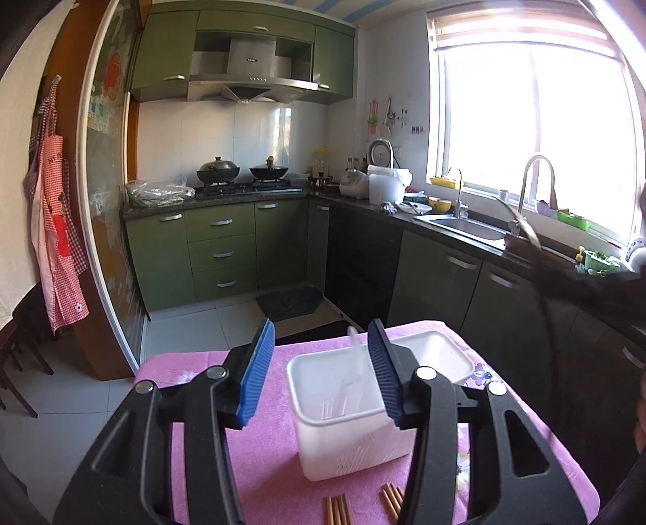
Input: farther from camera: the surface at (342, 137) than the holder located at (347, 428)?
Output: yes
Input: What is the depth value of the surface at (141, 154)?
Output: Around 1.44 m.
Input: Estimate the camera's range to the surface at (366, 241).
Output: I'd say 1.29 m.
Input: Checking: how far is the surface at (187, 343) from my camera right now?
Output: Around 1.35 m.
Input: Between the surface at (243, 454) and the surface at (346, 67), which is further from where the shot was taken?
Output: It's the surface at (346, 67).
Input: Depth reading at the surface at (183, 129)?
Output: I'd estimate 1.55 m.
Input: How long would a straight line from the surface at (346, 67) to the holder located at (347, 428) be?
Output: Looks like 2.34 m.
